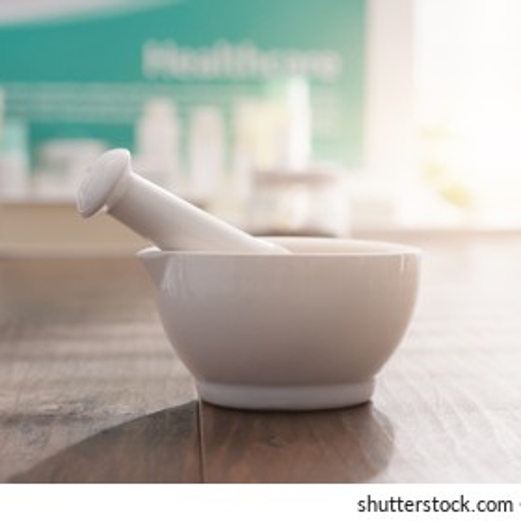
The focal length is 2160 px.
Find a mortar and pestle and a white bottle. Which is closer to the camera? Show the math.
Mortar and pestle: at (263, 298), depth ≈ 89.6 cm
White bottle: at (159, 144), depth ≈ 240.7 cm
Comparison: 89.6 < 240.7
Closer to the camera: mortar and pestle
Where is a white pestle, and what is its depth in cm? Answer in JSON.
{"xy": [159, 211], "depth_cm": 91.4}
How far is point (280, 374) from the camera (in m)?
0.904
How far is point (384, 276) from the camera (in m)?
0.912
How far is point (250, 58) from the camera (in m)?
2.555
